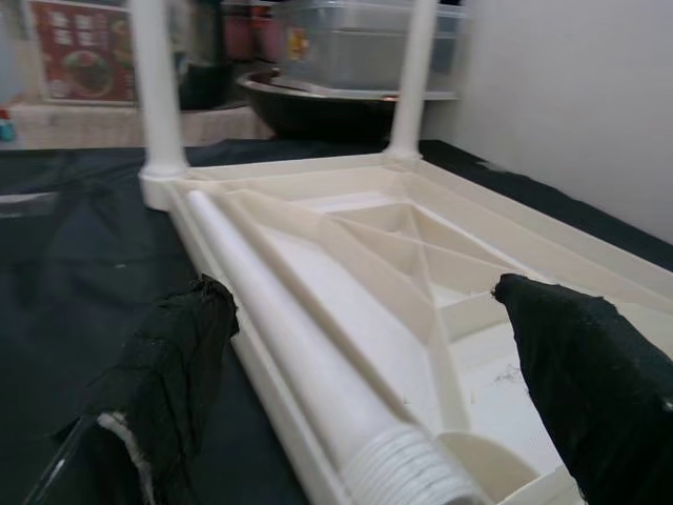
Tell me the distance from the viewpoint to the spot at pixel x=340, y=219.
About 16.3 inches.

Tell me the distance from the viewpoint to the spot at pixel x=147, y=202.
About 17.8 inches.

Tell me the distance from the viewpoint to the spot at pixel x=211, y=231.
About 12.9 inches.

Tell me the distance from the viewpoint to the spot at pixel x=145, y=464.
About 2.4 inches.

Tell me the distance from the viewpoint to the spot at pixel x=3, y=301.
About 11.7 inches.

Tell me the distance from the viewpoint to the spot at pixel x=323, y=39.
About 27.6 inches.

